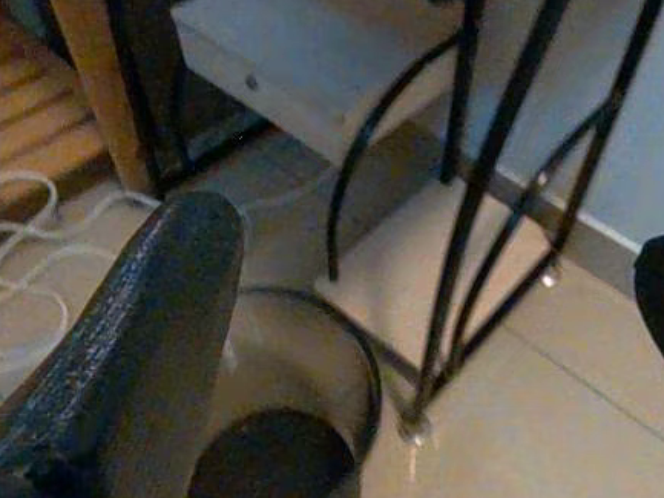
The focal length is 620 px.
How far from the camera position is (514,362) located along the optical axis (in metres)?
0.865

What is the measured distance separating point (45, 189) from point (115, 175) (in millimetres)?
146

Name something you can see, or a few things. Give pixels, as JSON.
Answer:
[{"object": "bin", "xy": [276, 466]}]

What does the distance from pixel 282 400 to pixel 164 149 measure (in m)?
0.460

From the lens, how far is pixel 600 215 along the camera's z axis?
88.7cm

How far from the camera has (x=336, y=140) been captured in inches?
29.18

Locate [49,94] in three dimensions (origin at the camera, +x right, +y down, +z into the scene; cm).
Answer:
(-47.8, -26.5, 108.9)

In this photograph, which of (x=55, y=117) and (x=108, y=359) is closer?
(x=108, y=359)

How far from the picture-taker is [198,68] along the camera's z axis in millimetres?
876

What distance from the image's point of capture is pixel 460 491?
2.579 feet

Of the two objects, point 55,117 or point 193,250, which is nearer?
point 193,250

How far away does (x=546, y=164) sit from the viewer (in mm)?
653

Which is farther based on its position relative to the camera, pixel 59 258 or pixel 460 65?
pixel 59 258

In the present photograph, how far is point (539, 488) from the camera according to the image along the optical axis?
2.558 ft

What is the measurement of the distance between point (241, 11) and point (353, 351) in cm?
47.8

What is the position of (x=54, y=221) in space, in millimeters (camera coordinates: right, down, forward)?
(-450, -47, 1060)

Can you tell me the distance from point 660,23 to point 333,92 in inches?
14.92

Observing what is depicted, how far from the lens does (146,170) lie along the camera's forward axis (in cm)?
105.0
